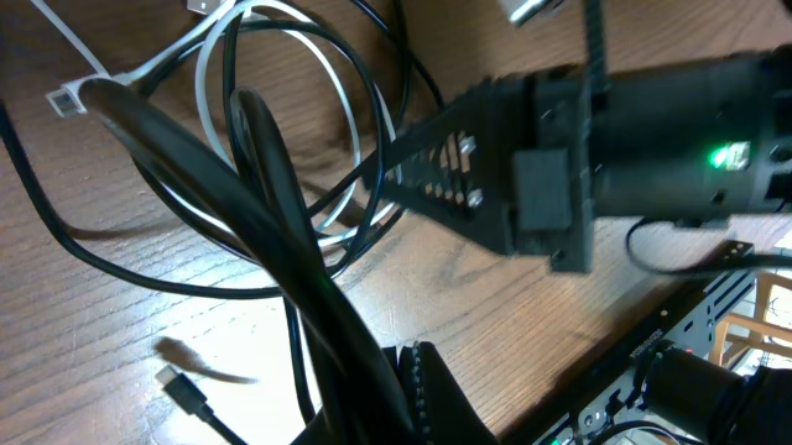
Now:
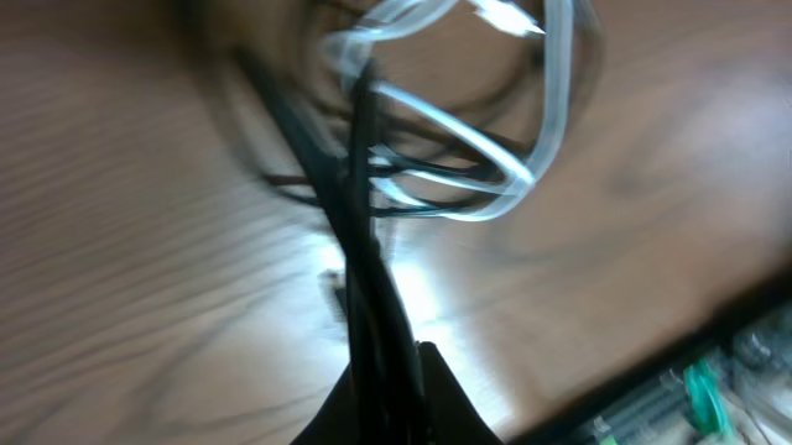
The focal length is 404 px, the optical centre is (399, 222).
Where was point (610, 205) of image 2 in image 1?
[436, 298]
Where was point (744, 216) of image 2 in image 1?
[567, 295]
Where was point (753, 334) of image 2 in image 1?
[591, 401]
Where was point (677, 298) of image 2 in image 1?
[519, 376]
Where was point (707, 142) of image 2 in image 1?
hidden
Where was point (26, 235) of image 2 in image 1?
out of view
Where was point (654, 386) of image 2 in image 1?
out of view
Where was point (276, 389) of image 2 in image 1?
out of view
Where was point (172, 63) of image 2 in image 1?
out of view
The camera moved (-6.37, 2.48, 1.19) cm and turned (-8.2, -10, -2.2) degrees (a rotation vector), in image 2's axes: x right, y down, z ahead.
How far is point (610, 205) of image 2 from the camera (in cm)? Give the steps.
Same point in image 1: (436, 298)
Lens distortion: small
Without the rotation = (436, 298) rotated by (8.2, 10, 2.2) degrees = (506, 243)
Disparity in x = 506 − 610 = -104 px
Pixels from centre = 506 − 399 = 107 px
Depth = (focal length × move right − pixels from centre × move ahead) / disparity = (404 × (-6.37) − 107 × 1.19) / (-104) = (-2573.48 − 127.33) / (-104) = -2700.81 / (-104) = 26.0 cm
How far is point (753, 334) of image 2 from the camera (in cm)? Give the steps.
Same point in image 1: (591, 401)
Lens distortion: small
Without the rotation = (591, 401) rotated by (8.2, 10, 2.2) degrees = (666, 358)
Disparity in x = 666 − 753 = -87 px
Pixels from centre = 666 − 399 = 267 px
Depth = (focal length × move right − pixels from centre × move ahead) / disparity = (404 × (-6.37) − 267 × 1.19) / (-87) = (-2573.48 − 317.73) / (-87) = -2891.21 / (-87) = 33.2 cm
